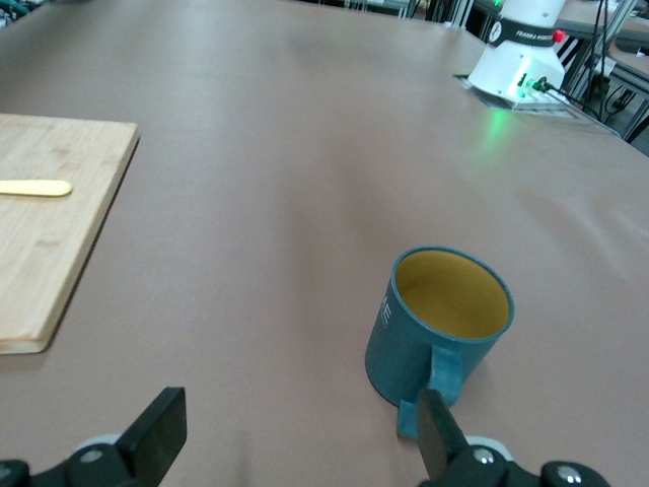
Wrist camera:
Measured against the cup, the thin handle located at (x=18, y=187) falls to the left in the image.
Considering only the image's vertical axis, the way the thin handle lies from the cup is up.
